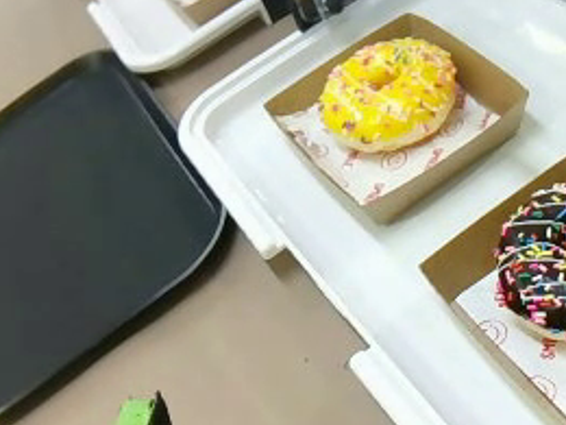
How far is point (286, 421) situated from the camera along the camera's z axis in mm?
423

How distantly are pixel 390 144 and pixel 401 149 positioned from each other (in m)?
0.01

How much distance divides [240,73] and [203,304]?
190 mm

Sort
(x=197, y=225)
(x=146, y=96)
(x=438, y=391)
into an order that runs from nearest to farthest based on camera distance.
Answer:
(x=438, y=391)
(x=197, y=225)
(x=146, y=96)

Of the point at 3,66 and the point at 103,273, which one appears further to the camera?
the point at 3,66

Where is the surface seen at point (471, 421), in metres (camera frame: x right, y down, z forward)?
(0.090, 0.104, 0.372)

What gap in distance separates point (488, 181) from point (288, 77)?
19.8cm

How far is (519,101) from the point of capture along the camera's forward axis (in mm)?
453

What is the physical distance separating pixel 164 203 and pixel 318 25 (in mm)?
179

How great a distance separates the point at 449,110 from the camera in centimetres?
49.1

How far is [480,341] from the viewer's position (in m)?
0.40

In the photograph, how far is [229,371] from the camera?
461 mm

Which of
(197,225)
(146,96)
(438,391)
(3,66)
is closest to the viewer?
(438,391)

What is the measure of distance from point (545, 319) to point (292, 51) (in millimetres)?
313

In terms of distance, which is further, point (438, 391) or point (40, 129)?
point (40, 129)

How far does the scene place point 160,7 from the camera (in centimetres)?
75.8

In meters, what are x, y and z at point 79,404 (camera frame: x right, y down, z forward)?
(-0.134, 0.122, 0.492)

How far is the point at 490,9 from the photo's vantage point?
56.6 cm

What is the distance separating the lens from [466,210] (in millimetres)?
456

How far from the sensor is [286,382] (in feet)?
1.44

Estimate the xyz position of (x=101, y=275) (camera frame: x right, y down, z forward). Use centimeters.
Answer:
(-13.0, 4.5, 55.4)

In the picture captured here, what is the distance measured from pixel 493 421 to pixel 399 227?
0.14 m

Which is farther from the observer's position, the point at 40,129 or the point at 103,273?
the point at 40,129
